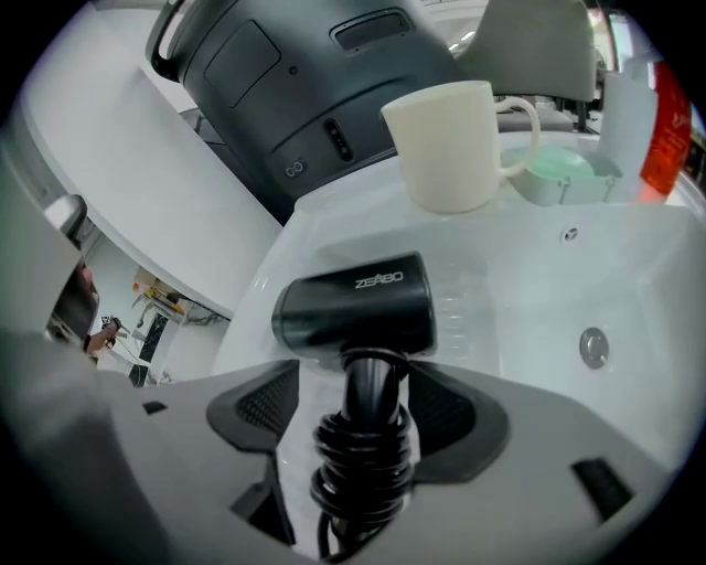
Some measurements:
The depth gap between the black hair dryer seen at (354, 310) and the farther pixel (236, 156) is 19 cm.
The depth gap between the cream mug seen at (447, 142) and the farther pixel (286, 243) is 13 cm.
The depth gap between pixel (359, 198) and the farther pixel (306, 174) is 12 cm.
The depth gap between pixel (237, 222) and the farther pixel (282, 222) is 15 cm.
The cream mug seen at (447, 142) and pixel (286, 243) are 20 cm apart.
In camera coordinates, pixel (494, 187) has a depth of 10 cm.
